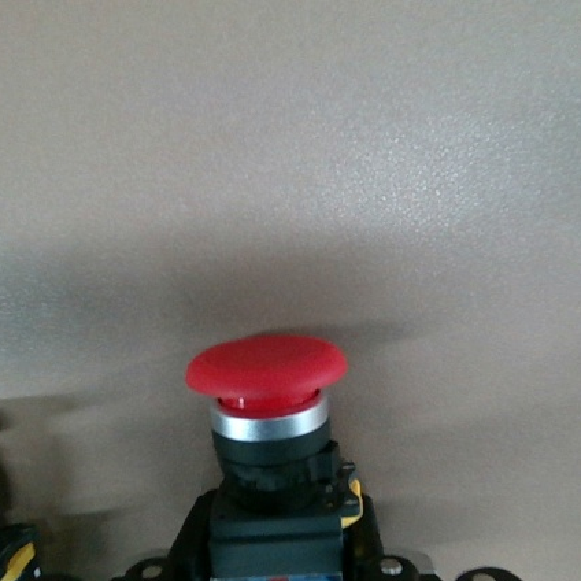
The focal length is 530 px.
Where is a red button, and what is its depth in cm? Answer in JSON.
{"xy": [262, 376], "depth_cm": 12.4}
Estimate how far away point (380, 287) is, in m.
0.147
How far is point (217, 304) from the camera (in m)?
0.147
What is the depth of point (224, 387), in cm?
12.5
